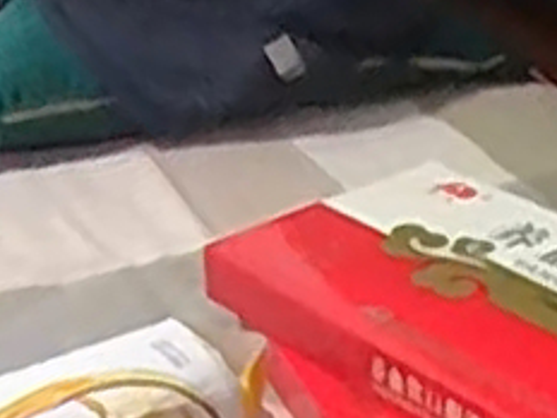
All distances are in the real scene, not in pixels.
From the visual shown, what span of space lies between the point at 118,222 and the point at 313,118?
19.9 centimetres

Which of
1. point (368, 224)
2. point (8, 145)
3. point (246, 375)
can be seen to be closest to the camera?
point (246, 375)

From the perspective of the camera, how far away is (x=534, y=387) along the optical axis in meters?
0.60

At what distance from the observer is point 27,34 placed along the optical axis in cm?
99.4

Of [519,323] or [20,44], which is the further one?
[20,44]

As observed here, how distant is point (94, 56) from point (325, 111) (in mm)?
160

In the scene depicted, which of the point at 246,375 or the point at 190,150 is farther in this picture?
the point at 190,150

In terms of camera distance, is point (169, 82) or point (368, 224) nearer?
point (368, 224)

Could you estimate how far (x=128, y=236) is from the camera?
0.84m

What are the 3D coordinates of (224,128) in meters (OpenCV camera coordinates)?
(-0.037, -0.055, 0.988)

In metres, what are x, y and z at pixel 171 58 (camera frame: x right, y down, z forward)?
(-0.071, -0.100, 0.973)

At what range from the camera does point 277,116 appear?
0.99 meters

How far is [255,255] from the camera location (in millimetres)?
705

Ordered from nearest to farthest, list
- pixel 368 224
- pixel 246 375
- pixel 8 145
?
pixel 246 375 → pixel 368 224 → pixel 8 145

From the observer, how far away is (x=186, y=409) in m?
0.58

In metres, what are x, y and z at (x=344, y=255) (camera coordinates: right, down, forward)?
(0.033, 0.023, 0.706)

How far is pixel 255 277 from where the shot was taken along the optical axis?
0.70 metres

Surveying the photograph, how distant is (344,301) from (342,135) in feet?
1.15

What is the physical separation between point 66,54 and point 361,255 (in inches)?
13.84

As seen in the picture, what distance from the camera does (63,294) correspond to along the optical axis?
2.580ft

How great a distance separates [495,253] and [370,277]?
0.213 feet

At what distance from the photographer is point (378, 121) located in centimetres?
100.3

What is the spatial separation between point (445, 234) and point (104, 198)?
0.796ft
